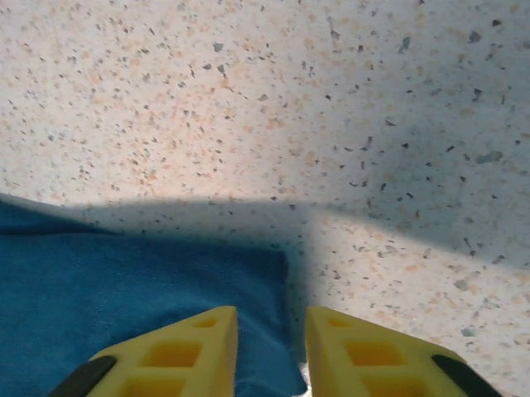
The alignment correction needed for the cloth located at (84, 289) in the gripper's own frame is 87 millimeters left and 32 millimeters down.
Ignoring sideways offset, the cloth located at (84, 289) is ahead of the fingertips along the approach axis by 49 millimeters.
